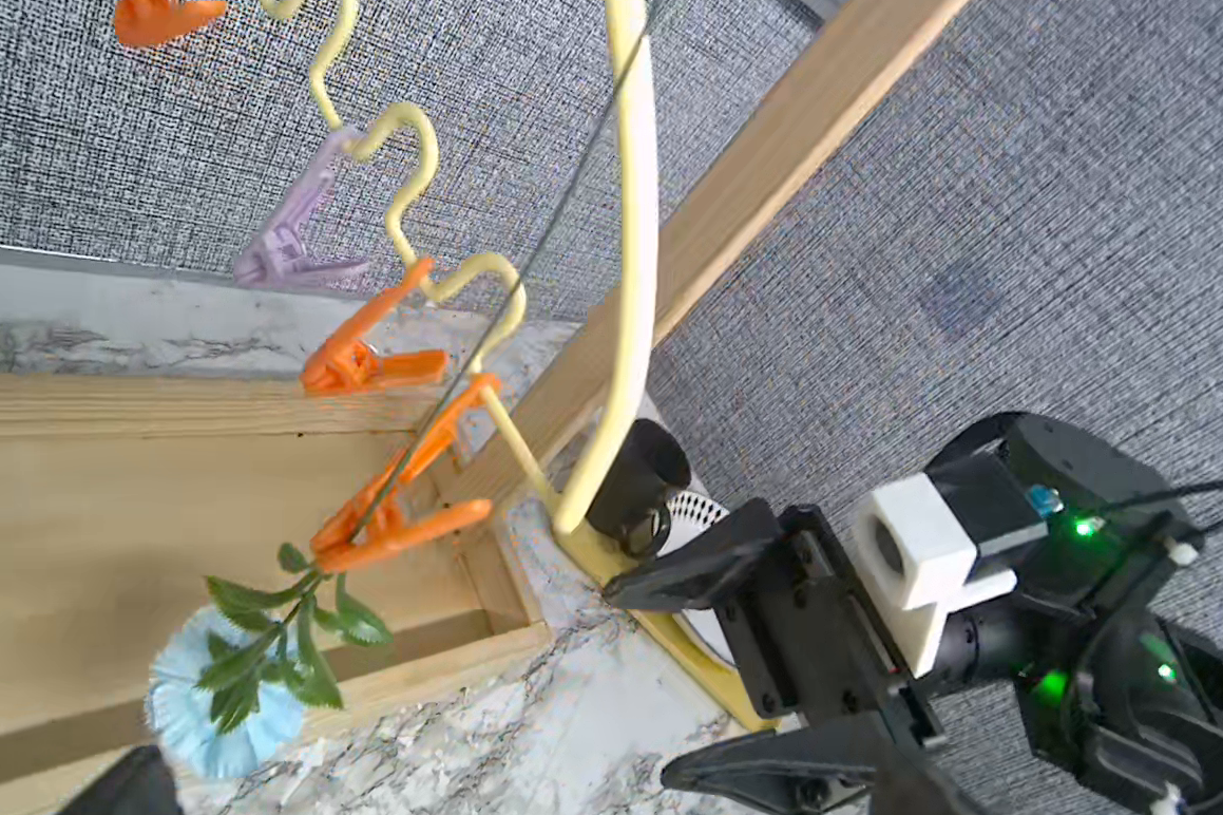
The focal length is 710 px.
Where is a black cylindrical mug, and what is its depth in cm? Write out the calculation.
Pixel: (651, 467)
Edges: (617, 542), (672, 437)
Size in pixels = sqrt((672 - 617)**2 + (542 - 437)**2) = 119 px
Physical size ~ 11.6 cm
Depth = focal length * physical size / size in pixels = 710 * 11.6 / 119 = 69.2 cm
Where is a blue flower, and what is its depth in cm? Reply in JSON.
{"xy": [180, 704], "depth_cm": 29.9}
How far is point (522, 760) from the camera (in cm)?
52.5
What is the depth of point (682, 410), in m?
1.02
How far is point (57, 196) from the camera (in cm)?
56.1
